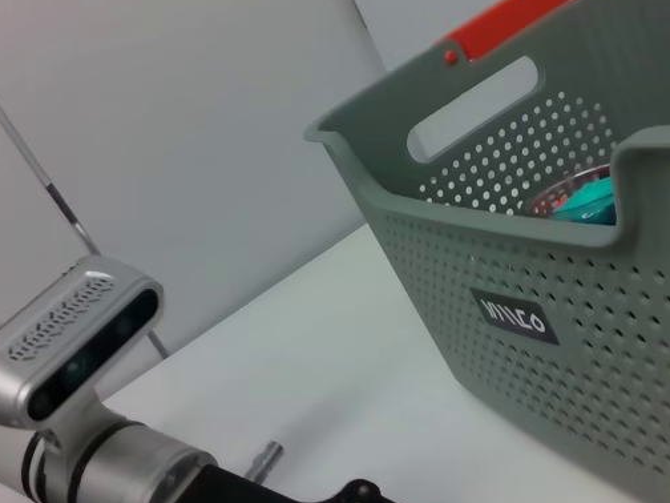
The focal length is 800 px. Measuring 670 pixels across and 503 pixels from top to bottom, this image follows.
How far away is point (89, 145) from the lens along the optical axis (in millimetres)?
816

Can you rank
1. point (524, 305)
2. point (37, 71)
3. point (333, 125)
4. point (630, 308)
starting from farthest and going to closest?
point (37, 71) > point (333, 125) > point (524, 305) > point (630, 308)

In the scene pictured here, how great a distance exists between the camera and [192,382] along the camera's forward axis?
0.770 m

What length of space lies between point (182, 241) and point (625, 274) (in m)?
0.655

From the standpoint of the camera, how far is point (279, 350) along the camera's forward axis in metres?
0.729

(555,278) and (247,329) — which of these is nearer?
(555,278)

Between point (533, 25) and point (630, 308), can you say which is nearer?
point (630, 308)

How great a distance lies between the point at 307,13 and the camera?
86.9 centimetres

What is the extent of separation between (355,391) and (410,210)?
250 millimetres

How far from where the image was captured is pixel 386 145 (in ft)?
1.667

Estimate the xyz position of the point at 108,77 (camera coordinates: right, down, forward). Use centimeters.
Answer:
(-22.6, -17.3, 80.9)

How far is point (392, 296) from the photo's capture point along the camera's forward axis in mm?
711

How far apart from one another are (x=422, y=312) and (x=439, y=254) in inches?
3.88

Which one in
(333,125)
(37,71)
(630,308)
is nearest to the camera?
(630,308)

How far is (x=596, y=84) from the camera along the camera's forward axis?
0.554m

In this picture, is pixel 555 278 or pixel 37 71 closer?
pixel 555 278

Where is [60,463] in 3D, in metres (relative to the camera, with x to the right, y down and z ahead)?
(-0.134, 0.104, 0.398)

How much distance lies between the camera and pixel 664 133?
214 millimetres

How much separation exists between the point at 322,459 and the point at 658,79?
338 mm

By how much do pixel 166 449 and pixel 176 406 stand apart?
34.4 cm

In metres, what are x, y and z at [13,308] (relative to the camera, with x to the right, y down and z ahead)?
(-0.325, 0.057, 0.824)

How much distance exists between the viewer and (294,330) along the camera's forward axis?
753 millimetres

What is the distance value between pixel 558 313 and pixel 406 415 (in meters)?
0.231
